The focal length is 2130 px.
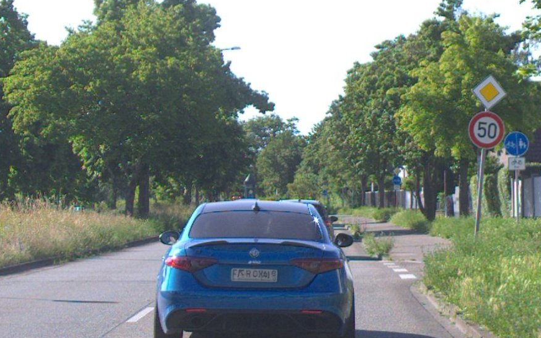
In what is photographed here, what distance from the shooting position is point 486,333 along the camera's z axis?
22532mm

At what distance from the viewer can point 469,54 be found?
66.8m

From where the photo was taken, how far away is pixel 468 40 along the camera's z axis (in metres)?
66.2

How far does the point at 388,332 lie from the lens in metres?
23.1

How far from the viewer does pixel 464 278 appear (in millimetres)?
28824

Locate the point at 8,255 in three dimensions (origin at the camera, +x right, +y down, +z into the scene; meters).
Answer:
(-4.92, 1.63, 39.92)

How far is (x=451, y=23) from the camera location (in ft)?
260

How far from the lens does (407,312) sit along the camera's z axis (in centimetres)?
2662

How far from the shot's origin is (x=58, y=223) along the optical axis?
51.4m

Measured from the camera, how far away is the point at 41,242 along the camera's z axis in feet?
144
